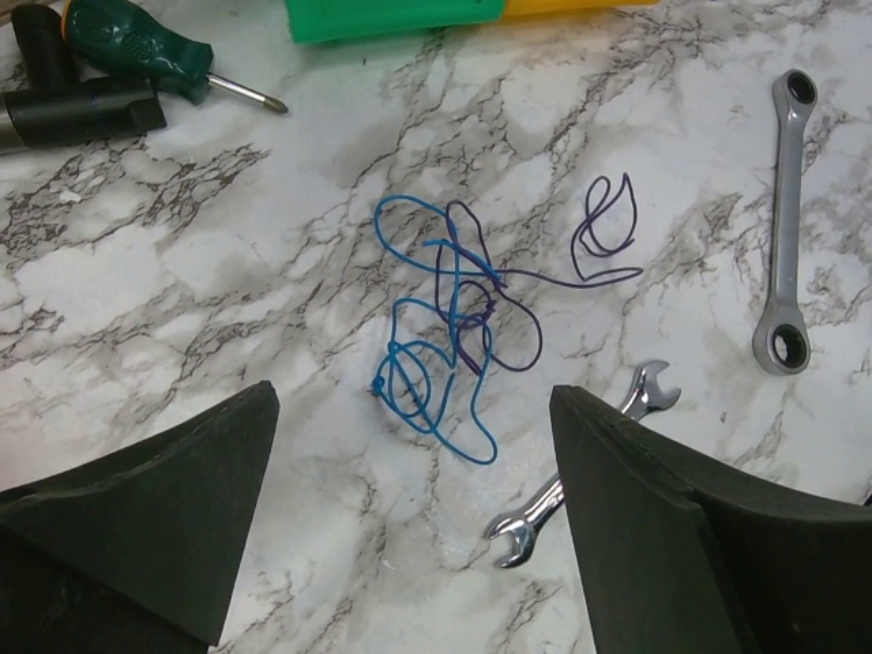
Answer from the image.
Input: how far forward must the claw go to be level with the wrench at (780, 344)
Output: 13.0 cm
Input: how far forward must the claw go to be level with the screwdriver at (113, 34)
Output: 16.8 cm
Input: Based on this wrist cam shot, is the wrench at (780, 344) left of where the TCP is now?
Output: No
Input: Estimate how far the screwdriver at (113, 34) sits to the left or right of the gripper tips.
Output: Left by 13.7 cm
